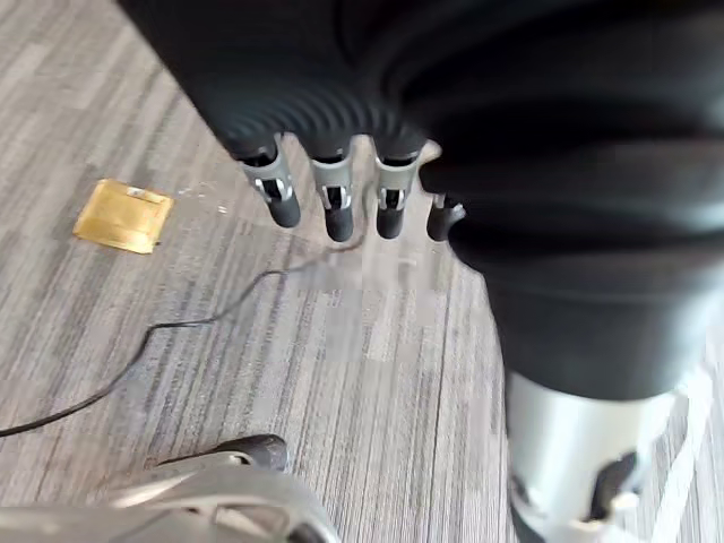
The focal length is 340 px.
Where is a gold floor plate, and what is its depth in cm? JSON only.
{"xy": [125, 217], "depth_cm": 55.9}
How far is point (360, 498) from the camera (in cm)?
55.8
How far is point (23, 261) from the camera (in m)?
0.502
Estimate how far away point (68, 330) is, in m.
0.497
